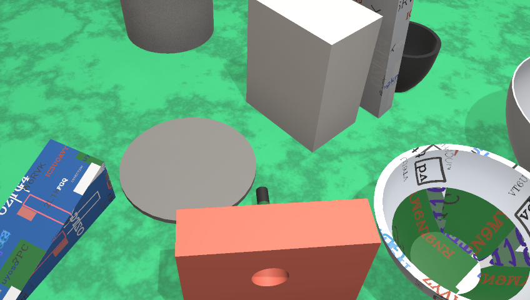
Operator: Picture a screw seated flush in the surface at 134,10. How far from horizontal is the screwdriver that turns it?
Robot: Roughly 0°
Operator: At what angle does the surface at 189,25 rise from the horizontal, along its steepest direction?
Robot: Roughly 90°
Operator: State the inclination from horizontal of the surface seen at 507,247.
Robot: Roughly 56°
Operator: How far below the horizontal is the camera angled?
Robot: Roughly 47°
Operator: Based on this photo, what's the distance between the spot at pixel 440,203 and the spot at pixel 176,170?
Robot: Roughly 179 mm
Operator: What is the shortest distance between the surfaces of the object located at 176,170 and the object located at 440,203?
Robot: Roughly 91 mm
